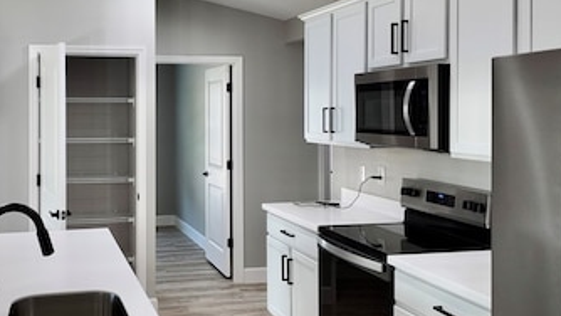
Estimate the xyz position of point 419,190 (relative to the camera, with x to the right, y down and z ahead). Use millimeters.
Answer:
(744, 174, 3408)

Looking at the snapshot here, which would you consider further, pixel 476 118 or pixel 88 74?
pixel 88 74

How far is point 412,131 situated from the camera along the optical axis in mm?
2927

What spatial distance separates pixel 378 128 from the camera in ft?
10.6

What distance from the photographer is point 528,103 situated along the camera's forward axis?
5.79 feet

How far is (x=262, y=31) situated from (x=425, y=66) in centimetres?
259

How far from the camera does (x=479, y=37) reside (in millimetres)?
2598

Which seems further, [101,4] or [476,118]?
[101,4]

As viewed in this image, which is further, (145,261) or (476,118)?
(145,261)

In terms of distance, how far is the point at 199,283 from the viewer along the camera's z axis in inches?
208

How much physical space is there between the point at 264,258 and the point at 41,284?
3.46m

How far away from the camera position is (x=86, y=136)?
4.70m

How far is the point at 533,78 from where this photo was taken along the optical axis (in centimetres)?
174

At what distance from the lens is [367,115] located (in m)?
3.35

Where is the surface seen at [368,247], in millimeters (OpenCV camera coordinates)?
(394, 414, 2848)

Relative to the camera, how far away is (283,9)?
4826 millimetres

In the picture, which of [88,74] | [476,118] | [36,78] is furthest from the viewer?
[88,74]

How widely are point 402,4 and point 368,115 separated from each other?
2.04 ft

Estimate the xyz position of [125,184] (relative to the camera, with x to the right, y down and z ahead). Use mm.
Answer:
(-1333, 226, 4837)

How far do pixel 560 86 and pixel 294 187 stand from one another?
3.85m

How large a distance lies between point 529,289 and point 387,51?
1709 mm

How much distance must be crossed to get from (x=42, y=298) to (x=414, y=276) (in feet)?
4.89

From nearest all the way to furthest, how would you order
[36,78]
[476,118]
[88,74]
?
[476,118] → [36,78] → [88,74]
